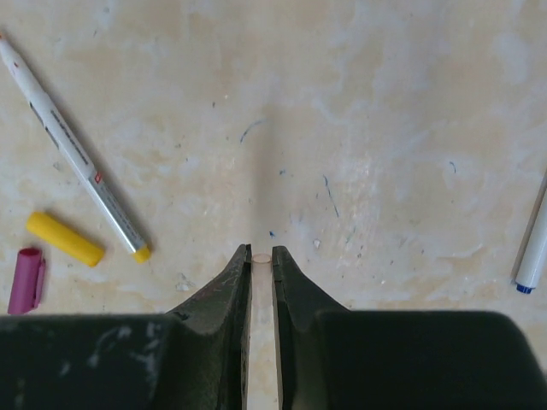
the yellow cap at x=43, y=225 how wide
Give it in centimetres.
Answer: 1.1cm.
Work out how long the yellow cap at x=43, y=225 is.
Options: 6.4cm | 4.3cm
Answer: 4.3cm
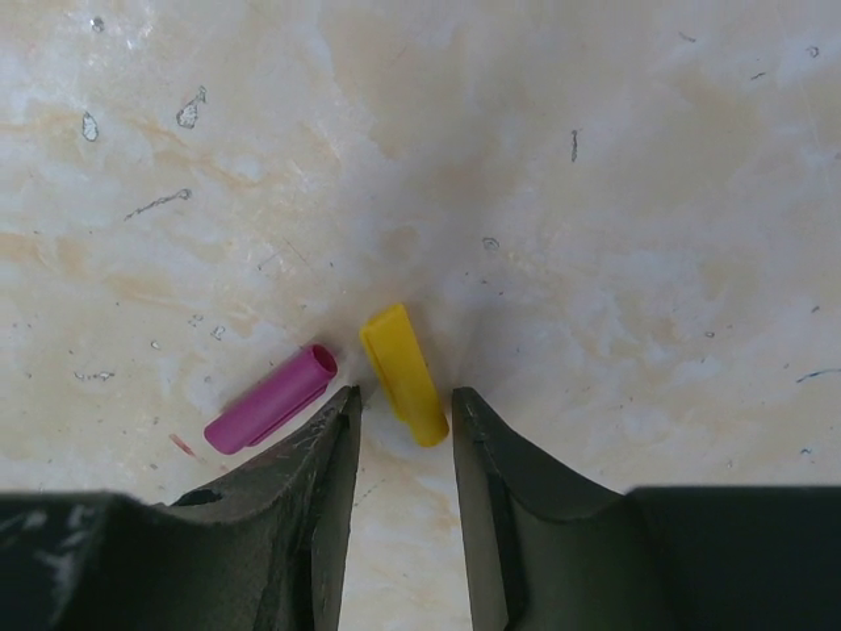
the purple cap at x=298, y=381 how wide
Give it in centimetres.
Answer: 1.3cm.
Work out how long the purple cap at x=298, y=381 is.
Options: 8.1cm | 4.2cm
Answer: 4.2cm
